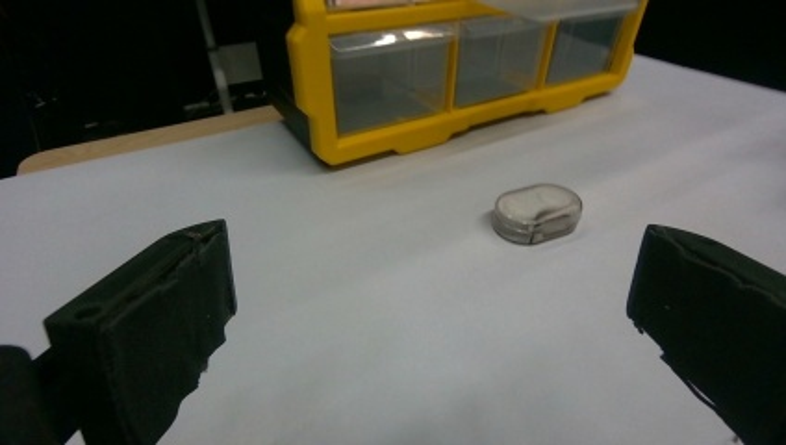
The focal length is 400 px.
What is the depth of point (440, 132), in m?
0.38
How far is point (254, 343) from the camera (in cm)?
20.8
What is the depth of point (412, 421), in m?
0.18
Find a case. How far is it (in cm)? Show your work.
Pixel: (538, 214)
Endpoints: (492, 214), (581, 214)
Apparent size = 581 − 492 = 89 px
True size ≈ 6.1 cm
Distance = focal length × true size / apparent size = 400 × 6.1 / 89 = 27.4 cm
